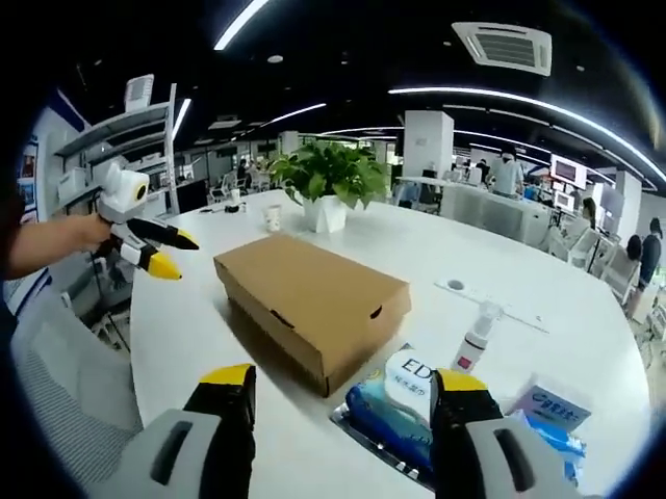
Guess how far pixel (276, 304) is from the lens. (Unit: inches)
About 9.3 inches from the camera.
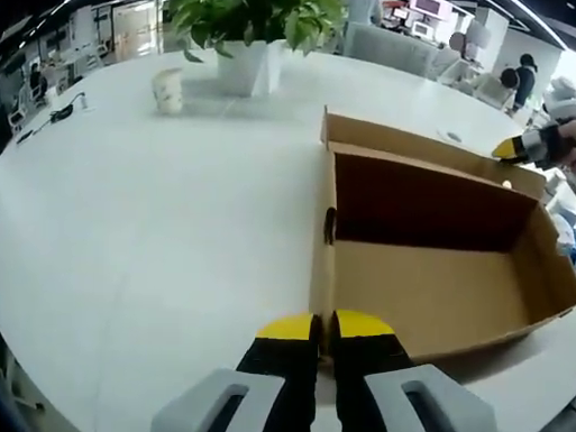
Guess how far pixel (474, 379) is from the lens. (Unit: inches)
About 5.3 inches from the camera.
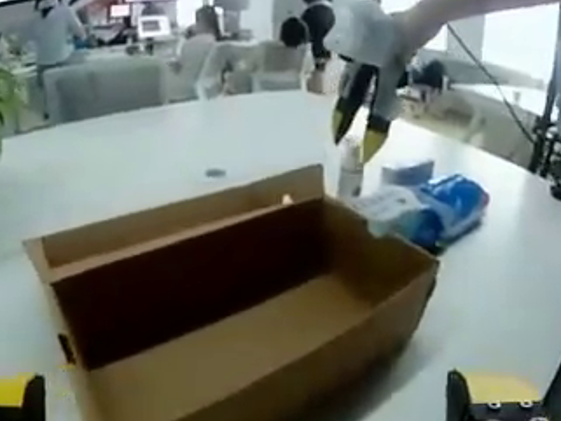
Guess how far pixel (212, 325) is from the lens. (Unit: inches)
About 13.3 inches from the camera.
